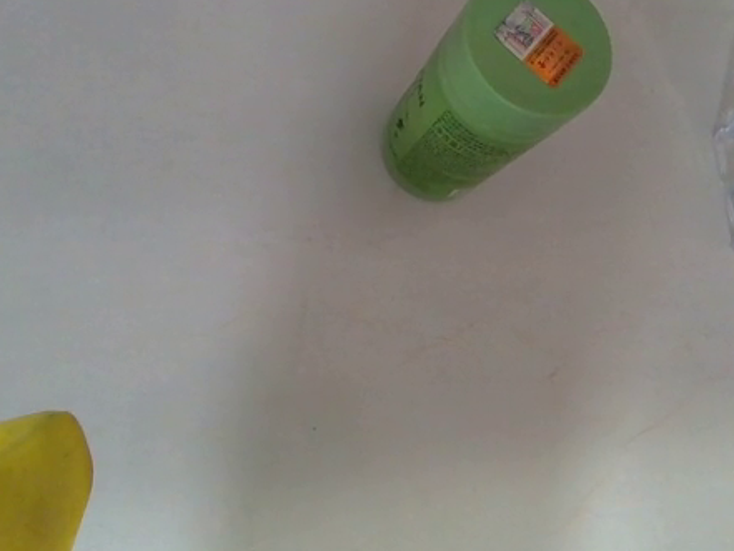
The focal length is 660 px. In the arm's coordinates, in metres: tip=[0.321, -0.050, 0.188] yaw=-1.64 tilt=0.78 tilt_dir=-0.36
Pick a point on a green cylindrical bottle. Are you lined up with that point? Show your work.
Green cylindrical bottle: at (520, 64)
Going straight down, the gripper lands at: (295, 415)
Offset right in the image ≈ 0.051 m
Offset up in the image ≈ 0.100 m
Image right, in the arm's axes = (cos(yaw), sin(yaw)) = (cos(-1.64), sin(-1.64)) = (-0.069, -0.998)
Image up, in the arm's axes = (-sin(yaw), cos(yaw)) = (0.998, -0.069)
Move = offset right × image right + offset up × image up = 0.051 × (-0.069, -0.998) + 0.100 × (0.998, -0.069) = (0.096, -0.058) m
Goal = tip + move = (0.321, -0.050) + (0.096, -0.058) = (0.417, -0.108) m
Distance to move = √(0.096² + (-0.058)²) = 0.112 m
Lined up (within 0.02 m)? 0.112 ≥ 0.02, so no
